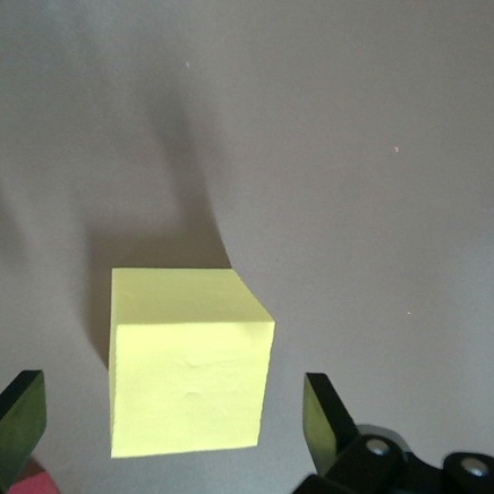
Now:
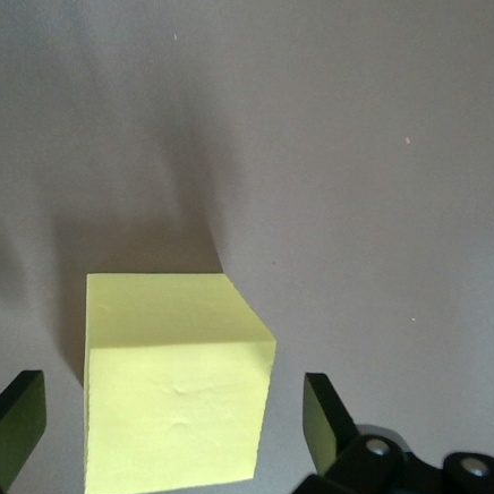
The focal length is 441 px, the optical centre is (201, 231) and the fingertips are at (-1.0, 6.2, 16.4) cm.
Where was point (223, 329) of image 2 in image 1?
[229, 312]
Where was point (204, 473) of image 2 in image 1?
[213, 438]
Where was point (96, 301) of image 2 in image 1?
[121, 289]
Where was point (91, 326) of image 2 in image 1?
[116, 309]
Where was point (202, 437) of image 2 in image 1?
[211, 406]
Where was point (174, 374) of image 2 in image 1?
[187, 349]
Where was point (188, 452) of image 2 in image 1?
[200, 418]
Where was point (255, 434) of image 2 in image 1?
[258, 404]
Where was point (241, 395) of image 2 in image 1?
[245, 369]
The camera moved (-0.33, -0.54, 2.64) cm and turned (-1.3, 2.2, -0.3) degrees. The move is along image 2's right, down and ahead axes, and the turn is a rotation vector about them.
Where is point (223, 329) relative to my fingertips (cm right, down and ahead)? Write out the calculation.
Same point in image 1: (229, 312)
Lens distortion: small
Without the rotation = (229, 312) rotated by (1.3, -2.2, 0.3) degrees = (212, 302)
Parallax in y = 302 - 329 = -27 px
Pixels from centre = 302 - 231 = 71 px
Depth = (focal length * move down - pixels from centre * move ahead) / parallax = (441 * (-0.54) - 71 * 2.64) / (-27) = (-238.14 - 187.44) / (-27) = -425.58 / (-27) = 15.8 cm
Right of the camera = (x - centre x) * depth / focal length = (223 - 201) * 15.8 / 441 = 0.8 cm
Down from the camera = (y - centre y) * depth / focal length = (329 - 231) * 15.8 / 441 = 3.5 cm
Offset = (right, down, depth) - fingertips = (0.8, 3.5, 15.8) - (-1.0, 6.2, 16.4) = (1.8, -2.7, -0.6) cm
If I closed now, would that point be between the fingertips? no
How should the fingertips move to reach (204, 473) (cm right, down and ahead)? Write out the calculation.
Same point in image 1: (213, 438)
Lens distortion: small
Without the rotation = (213, 438) rotated by (1.3, -2.2, 0.3) degrees = (195, 426)
Parallax in y = 426 - 473 = -47 px
Pixels from centre = 426 - 231 = 195 px
Depth = (focal length * move down - pixels from centre * move ahead) / parallax = (441 * (-0.54) - 195 * 2.64) / (-47) = (-238.14 - 514.8) / (-47) = -752.94 / (-47) = 16.0 cm
Right of the camera = (x - centre x) * depth / focal length = (204 - 201) * 16.0 / 441 = 0.1 cm
Down from the camera = (y - centre y) * depth / focal length = (473 - 231) * 16.0 / 441 = 8.8 cm
Offset = (right, down, depth) - fingertips = (0.1, 8.8, 16.0) - (-1.0, 6.2, 16.4) = (1.1, 2.6, -0.4) cm
If I closed now, would that point be between the fingertips? no
